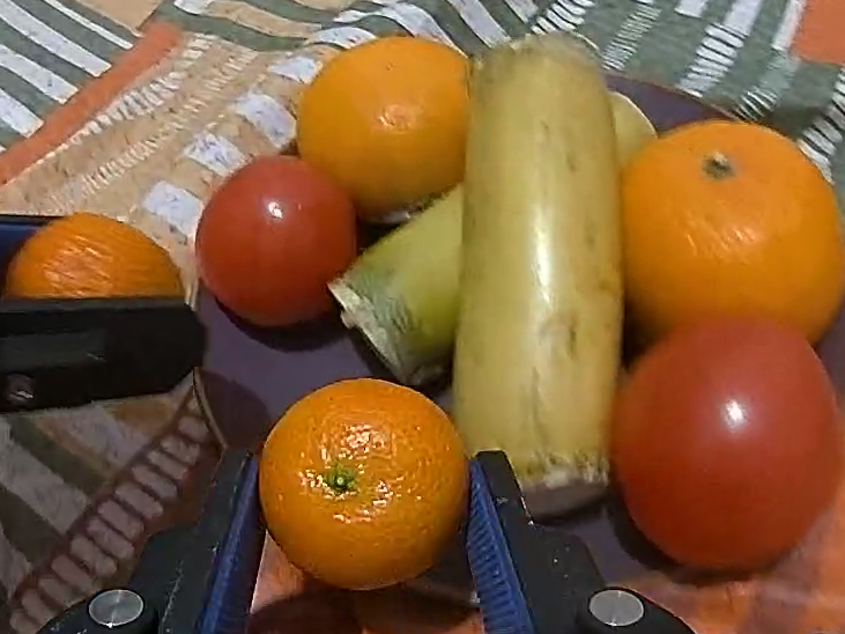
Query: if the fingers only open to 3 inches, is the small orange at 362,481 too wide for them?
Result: No
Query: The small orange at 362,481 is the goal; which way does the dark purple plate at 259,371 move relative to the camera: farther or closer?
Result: closer
